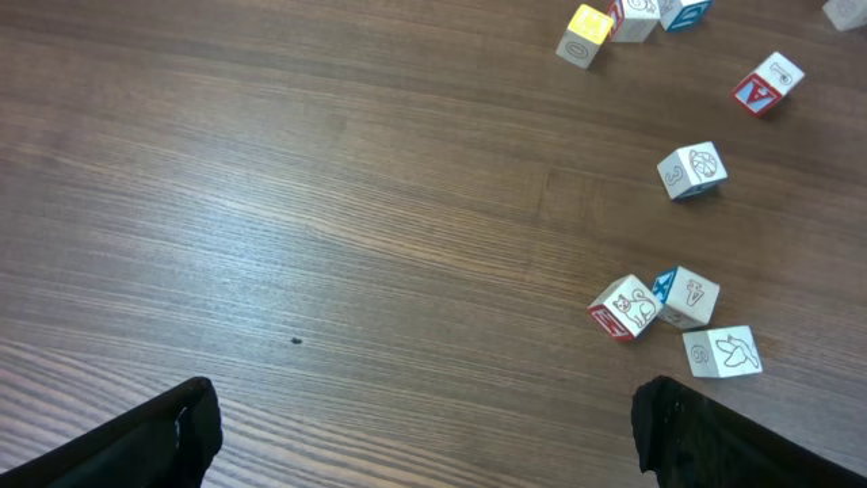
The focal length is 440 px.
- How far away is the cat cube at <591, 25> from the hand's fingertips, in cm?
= 35.0
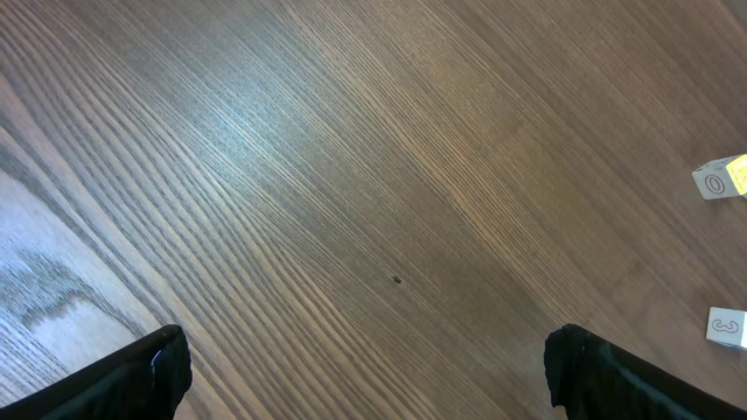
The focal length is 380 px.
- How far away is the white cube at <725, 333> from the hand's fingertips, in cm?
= 39.8
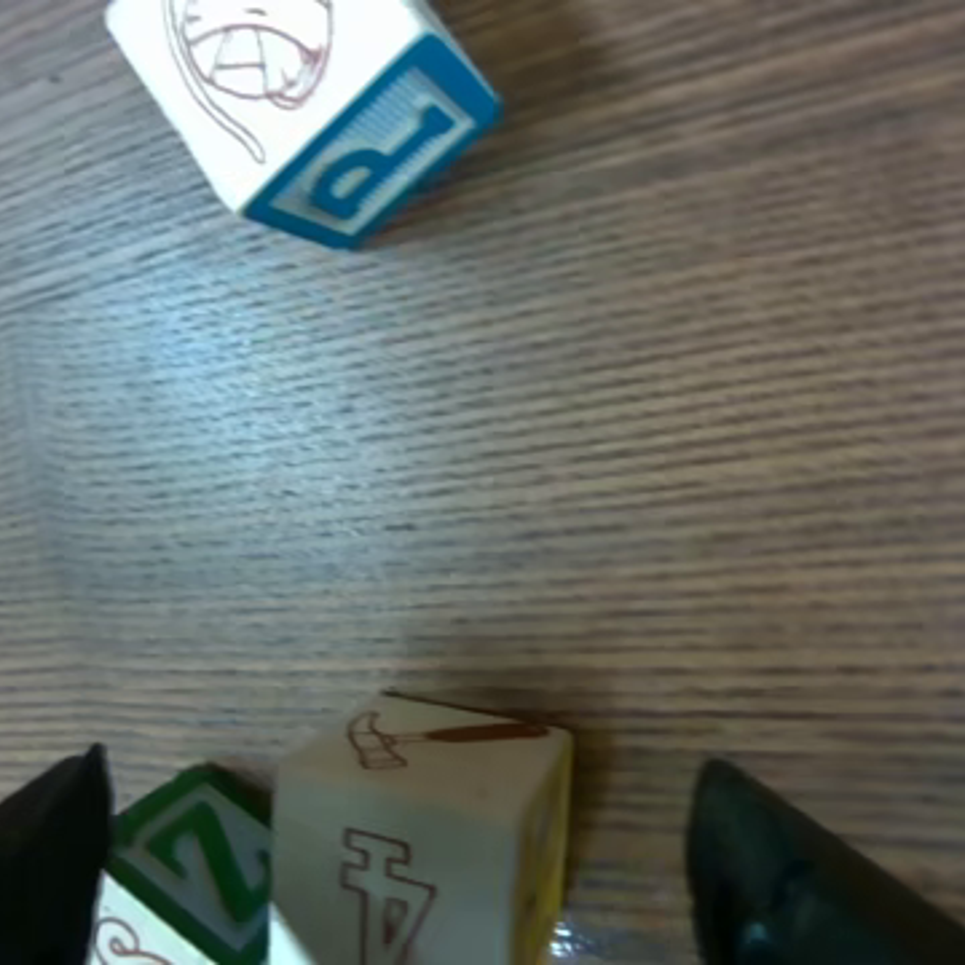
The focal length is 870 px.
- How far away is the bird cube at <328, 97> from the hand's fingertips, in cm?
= 7.6
